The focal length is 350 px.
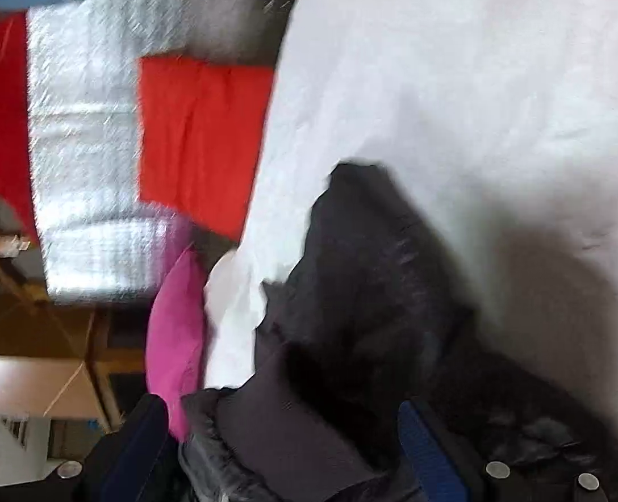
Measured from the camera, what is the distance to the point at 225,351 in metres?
0.62

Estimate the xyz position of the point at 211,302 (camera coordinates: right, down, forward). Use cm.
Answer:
(-20.1, 10.5, 69.4)

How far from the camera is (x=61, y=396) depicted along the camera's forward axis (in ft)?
3.08

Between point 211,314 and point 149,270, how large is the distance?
459 mm

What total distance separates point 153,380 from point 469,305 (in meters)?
0.78

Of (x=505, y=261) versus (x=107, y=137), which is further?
(x=107, y=137)

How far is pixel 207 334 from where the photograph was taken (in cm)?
67.3

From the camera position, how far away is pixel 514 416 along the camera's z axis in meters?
0.10

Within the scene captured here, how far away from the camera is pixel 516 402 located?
0.344 ft

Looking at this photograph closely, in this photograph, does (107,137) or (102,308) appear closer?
(107,137)

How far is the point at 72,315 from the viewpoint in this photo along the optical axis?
3.365 feet

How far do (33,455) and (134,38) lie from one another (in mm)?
4851

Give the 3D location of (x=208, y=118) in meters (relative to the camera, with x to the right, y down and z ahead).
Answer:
(-0.198, -0.276, 0.657)

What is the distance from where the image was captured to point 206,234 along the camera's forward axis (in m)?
0.99

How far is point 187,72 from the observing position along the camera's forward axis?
647 mm

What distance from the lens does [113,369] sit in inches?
37.11

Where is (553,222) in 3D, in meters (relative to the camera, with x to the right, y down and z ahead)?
(0.086, -0.013, 0.101)

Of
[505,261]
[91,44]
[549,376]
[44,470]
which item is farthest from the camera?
[44,470]

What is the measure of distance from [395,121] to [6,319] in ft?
4.58

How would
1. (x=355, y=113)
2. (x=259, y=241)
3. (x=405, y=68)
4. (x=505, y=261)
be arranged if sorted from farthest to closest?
(x=259, y=241) → (x=355, y=113) → (x=405, y=68) → (x=505, y=261)

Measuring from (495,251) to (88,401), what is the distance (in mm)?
1324

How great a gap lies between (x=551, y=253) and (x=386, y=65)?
0.16m

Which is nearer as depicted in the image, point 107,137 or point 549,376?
point 549,376
